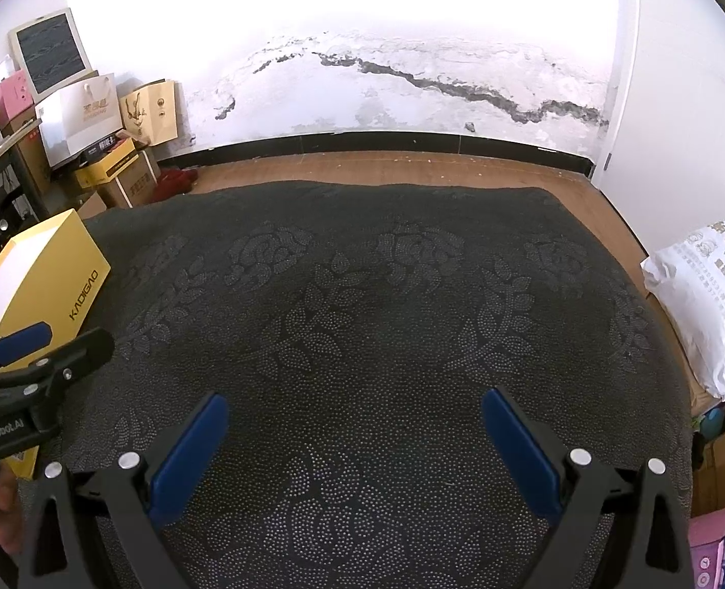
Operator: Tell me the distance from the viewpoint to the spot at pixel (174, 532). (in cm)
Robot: about 14.5 cm
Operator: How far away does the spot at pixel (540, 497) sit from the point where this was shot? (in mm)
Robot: about 61 mm
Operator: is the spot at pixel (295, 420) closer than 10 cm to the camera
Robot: nope
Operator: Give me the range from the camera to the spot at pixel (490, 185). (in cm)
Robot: about 125.9 cm
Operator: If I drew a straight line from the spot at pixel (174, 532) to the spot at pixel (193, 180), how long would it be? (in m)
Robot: about 1.682 m
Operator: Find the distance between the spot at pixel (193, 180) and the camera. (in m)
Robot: about 1.422 m
